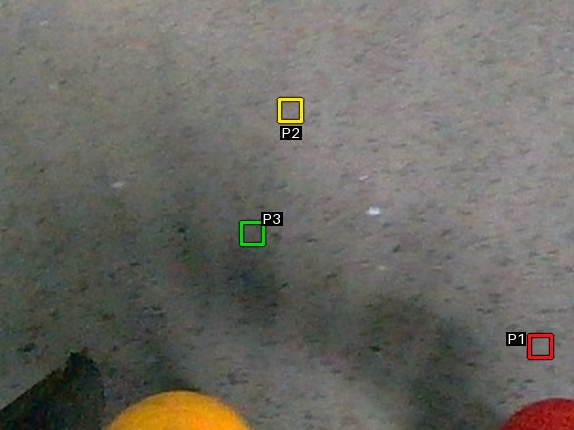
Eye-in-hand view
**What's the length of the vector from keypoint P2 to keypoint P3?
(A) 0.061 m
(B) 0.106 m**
A

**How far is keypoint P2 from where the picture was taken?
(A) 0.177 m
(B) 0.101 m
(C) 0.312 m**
C

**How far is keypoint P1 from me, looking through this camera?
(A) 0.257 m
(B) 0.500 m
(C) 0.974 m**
A

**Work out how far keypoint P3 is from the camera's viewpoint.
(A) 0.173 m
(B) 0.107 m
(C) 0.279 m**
C

